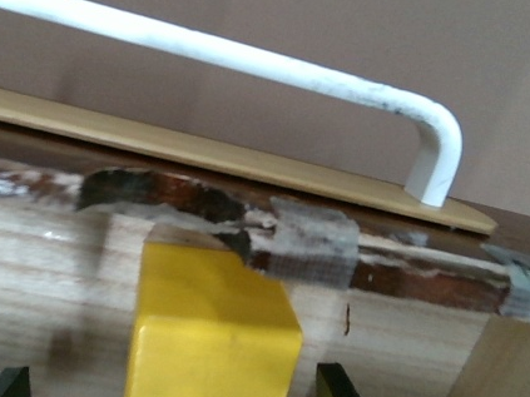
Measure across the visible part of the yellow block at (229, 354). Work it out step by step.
Physical size ≈ 4.7 cm
Opposite edges: (131, 342), (295, 363)
Size in pixels = √((295 − 131)² + (363 − 342)²) = 165 px
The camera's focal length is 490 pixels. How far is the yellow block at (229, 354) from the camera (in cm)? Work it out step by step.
Depth = focal length × physical size / size in pixels = 490 × 4.7 / 165 = 14.0 cm
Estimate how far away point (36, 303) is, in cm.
18.2
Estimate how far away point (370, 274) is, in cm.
11.2
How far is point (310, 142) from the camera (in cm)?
29.3
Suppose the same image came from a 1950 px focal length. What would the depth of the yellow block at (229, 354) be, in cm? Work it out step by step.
Depth = focal length × physical size / size in pixels = 1950 × 4.7 / 165 = 55.5 cm
